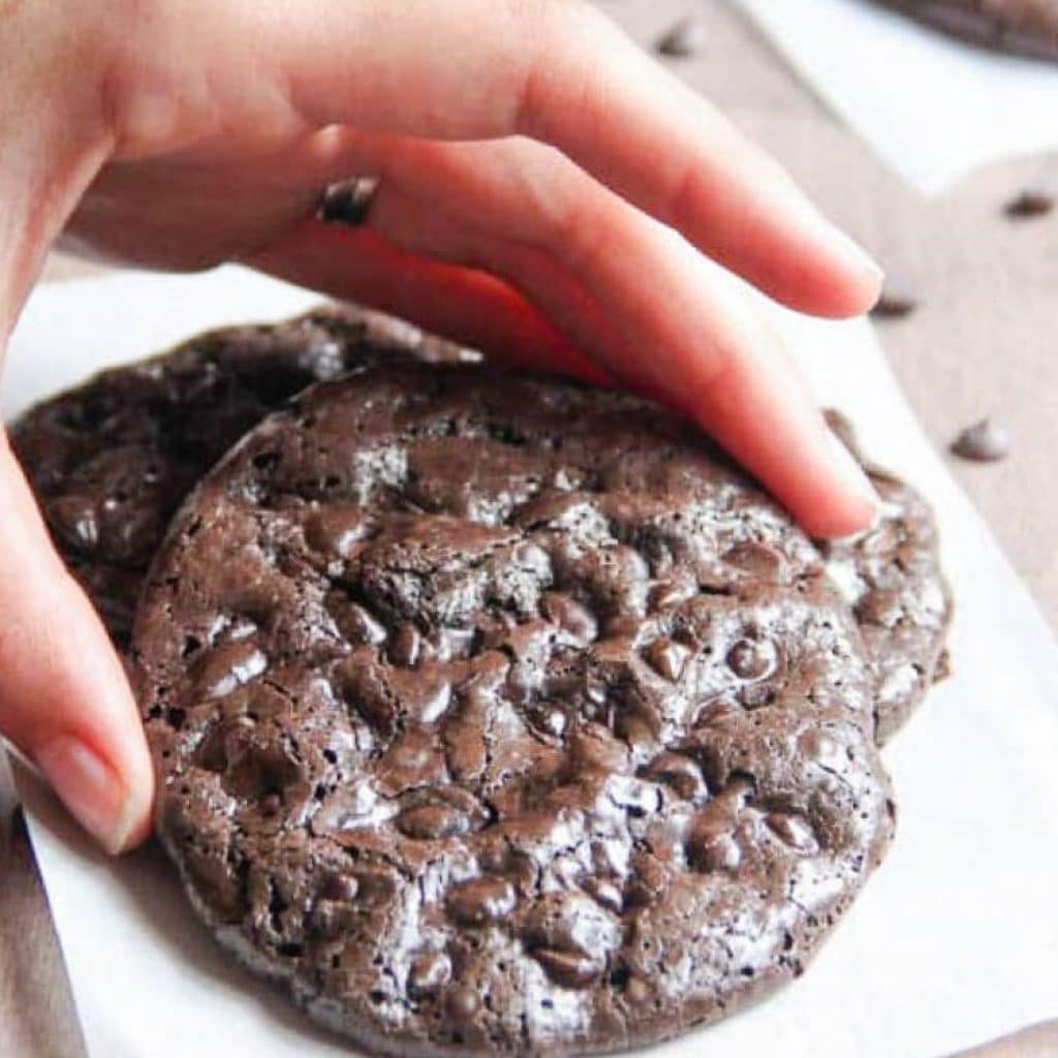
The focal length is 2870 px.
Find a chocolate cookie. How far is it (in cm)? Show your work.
Pixel: (176, 435)
Edges: (49, 524), (366, 311)
Size in pixels = sqrt((366 - 49)^2 + (524 - 311)^2) = 382 px
Physical size ≈ 5.5 cm
Distance = focal length * physical size / size in pixels = 2870 * 5.5 / 382 = 41.3 cm
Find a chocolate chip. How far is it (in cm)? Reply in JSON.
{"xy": [481, 901], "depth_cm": 33.9}
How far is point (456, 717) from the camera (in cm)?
35.4
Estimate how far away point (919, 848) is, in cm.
37.0
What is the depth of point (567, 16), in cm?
38.5
